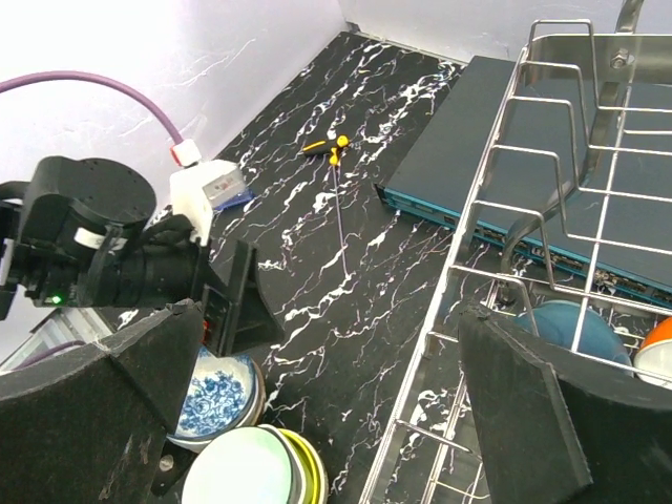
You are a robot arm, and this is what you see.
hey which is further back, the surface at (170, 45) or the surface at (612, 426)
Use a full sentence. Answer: Between the surface at (170, 45) and the surface at (612, 426), the object deeper in the scene is the surface at (170, 45).
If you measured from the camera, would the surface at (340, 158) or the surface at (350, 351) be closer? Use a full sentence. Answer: Weighing the surface at (340, 158) against the surface at (350, 351) for camera distance, the nearer is the surface at (350, 351).
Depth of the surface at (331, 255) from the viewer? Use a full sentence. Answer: Measured from the camera, the surface at (331, 255) is 66.5cm away.
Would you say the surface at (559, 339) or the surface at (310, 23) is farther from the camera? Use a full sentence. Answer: In terms of distance to the camera, between the surface at (559, 339) and the surface at (310, 23) the larger belongs to the surface at (310, 23).
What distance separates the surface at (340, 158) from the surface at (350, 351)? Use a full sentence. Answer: The real-world distance between the surface at (340, 158) and the surface at (350, 351) is approximately 33.2cm.
